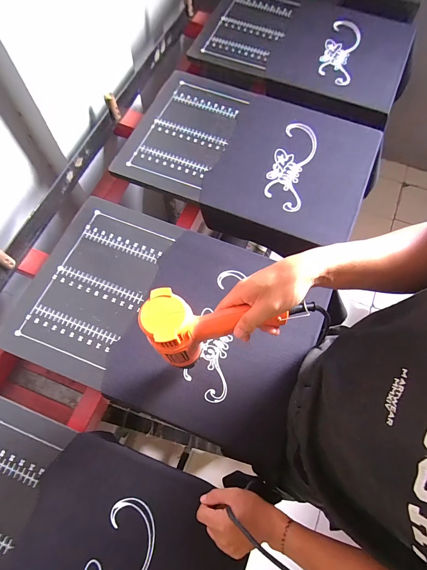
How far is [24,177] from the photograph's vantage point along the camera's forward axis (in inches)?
31.62

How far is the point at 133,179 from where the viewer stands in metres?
0.77

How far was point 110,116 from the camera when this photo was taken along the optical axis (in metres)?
0.86

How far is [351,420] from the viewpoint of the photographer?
0.31m

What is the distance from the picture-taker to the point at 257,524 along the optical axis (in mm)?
372

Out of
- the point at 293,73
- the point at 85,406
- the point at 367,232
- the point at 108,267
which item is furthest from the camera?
the point at 367,232

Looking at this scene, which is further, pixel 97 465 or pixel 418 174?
pixel 418 174

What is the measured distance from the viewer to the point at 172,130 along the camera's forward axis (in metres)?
0.86

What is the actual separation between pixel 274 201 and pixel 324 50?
1.987ft

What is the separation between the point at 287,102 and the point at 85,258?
712mm

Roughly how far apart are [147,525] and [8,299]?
0.69 meters

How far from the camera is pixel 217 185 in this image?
0.77 metres

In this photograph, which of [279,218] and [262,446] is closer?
[262,446]

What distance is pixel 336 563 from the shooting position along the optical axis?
315 mm

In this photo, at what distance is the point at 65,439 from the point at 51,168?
2.315 feet

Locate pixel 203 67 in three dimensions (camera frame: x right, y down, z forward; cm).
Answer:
(-2.8, -60.8, 100.1)

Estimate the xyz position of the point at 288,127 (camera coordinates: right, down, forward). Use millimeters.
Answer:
(201, -394, 868)

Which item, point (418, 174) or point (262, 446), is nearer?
point (262, 446)

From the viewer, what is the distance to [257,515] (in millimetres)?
380

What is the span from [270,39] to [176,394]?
1.09m

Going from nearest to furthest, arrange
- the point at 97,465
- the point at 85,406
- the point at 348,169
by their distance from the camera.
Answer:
the point at 97,465, the point at 85,406, the point at 348,169

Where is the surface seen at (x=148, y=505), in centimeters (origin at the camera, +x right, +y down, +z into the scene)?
(-11.1, 38.2, 42.8)

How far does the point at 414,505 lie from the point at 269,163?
0.77 metres
